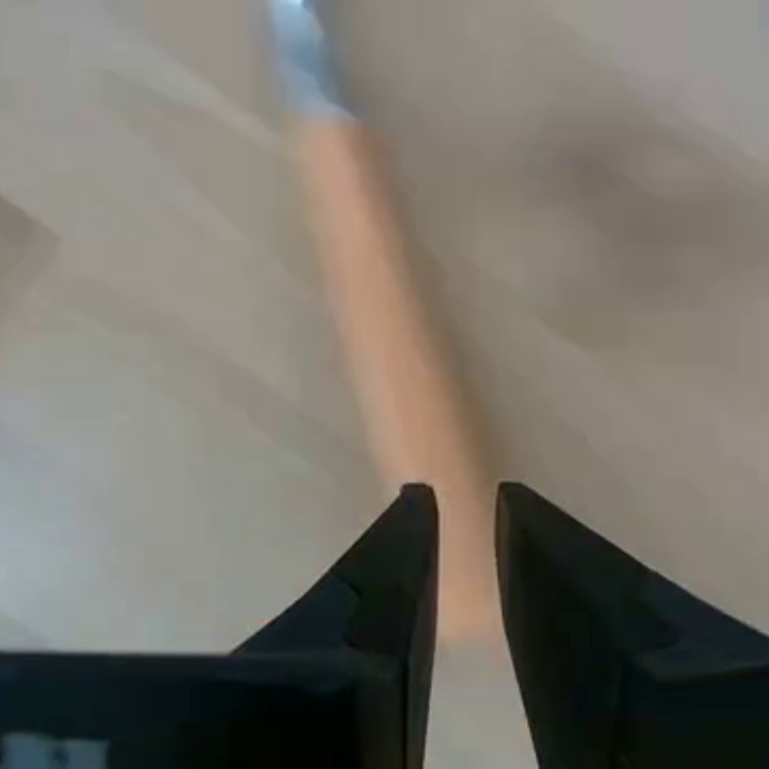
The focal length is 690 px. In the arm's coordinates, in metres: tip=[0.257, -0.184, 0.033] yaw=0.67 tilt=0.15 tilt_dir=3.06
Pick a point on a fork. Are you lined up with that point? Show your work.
Fork: at (381, 385)
Where the gripper would land: (457, 429)
Gap right in the image ≈ -0.017 m
Gap up in the image ≈ 0.009 m
Image right, in the arm's axes = (cos(yaw), sin(yaw)) = (cos(0.67), sin(0.67)) = (0.784, 0.621)
Image up, in the arm's axes = (-sin(yaw), cos(yaw)) = (-0.621, 0.784)
Move = gap right × image right + gap up × image up = -0.017 × (0.784, 0.621) + 0.009 × (-0.621, 0.784) = (-0.019, -0.004) m
Target = tip + move = (0.257, -0.184) + (-0.019, -0.004) = (0.238, -0.188) m
Distance to move = √((-0.019)² + (-0.004)²) = 0.019 m
Lined up (within 0.02 m)? 0.019 < 0.02, so yes
